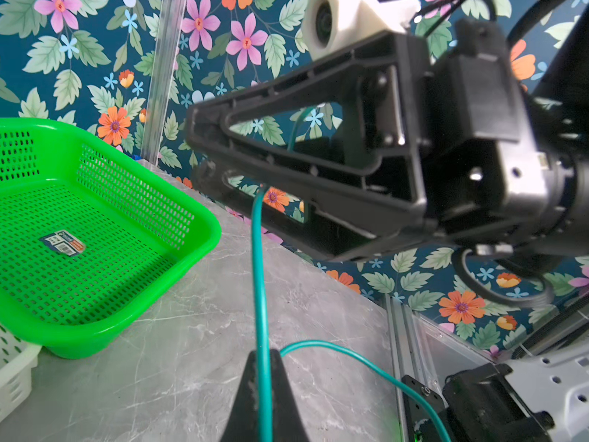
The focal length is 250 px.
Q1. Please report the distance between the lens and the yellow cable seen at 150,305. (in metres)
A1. Not in the image

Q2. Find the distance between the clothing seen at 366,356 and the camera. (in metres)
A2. Not in this picture

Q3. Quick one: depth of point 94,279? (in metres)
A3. 0.316 m

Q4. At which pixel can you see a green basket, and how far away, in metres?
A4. 100,330, 0.197 m

